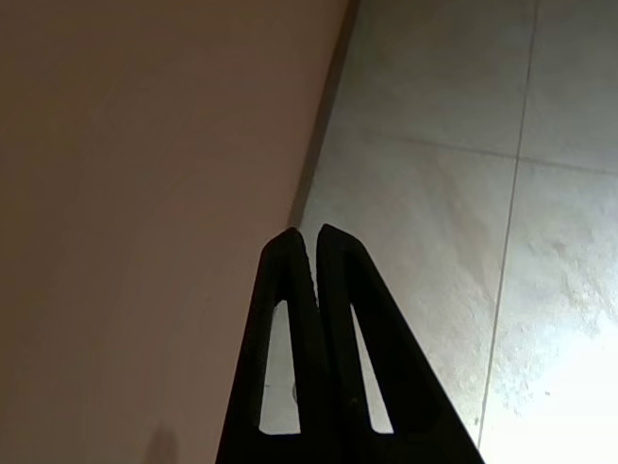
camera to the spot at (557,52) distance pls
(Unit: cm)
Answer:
111.7
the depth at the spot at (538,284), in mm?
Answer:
916
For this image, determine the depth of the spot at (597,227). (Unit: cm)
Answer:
95.8
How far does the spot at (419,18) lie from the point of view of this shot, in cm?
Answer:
115.9
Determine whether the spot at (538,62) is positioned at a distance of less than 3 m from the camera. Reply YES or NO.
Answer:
YES
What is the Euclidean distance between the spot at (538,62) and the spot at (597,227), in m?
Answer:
0.322
